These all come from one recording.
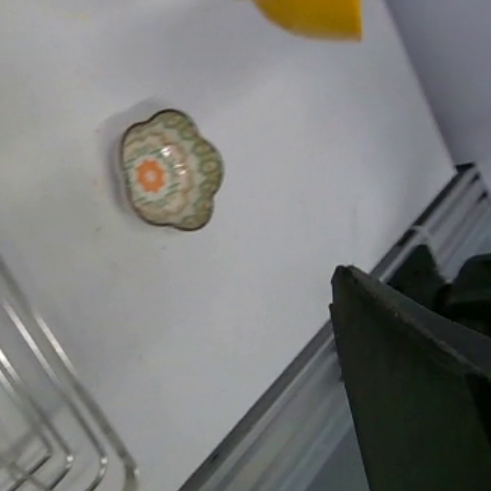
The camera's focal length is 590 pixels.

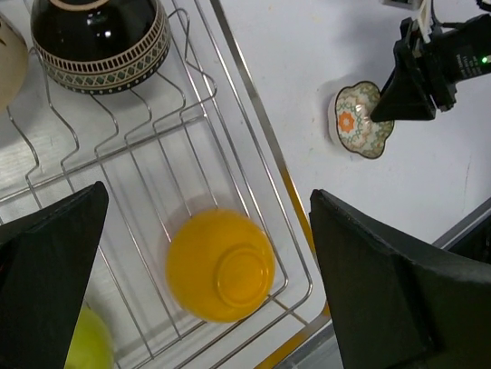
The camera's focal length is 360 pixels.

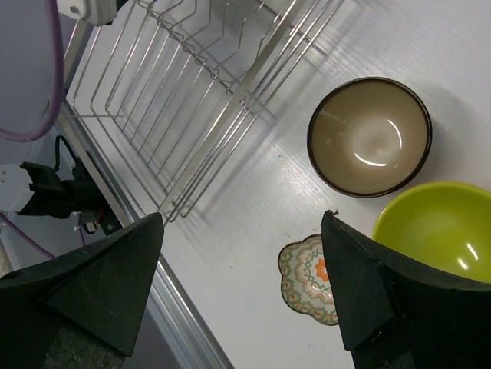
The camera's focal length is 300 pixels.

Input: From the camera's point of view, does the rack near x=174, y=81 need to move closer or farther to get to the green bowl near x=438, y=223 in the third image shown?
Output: closer
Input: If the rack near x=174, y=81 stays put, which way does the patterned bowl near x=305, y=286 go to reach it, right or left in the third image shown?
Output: left
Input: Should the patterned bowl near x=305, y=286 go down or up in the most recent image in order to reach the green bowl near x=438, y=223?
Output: up
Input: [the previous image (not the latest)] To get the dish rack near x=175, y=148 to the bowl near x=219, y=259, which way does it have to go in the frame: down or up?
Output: down
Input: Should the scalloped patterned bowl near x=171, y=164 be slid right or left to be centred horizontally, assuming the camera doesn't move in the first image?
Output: right
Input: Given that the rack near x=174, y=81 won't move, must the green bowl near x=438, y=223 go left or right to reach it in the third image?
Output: left
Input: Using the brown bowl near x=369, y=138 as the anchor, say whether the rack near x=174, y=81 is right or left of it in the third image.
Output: left
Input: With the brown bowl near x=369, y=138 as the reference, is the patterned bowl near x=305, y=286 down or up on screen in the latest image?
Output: down
